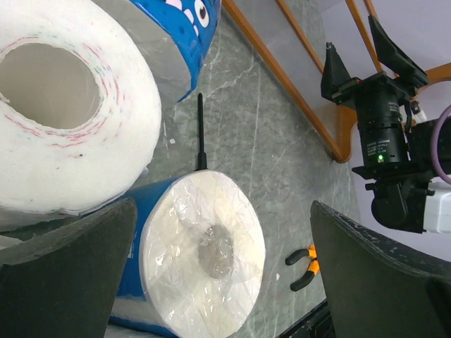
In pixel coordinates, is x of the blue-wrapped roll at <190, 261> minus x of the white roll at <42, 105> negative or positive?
Positive.
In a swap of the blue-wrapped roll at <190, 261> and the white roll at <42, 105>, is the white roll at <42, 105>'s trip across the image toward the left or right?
Right.
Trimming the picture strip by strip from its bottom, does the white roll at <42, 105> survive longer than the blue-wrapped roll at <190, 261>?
Yes.
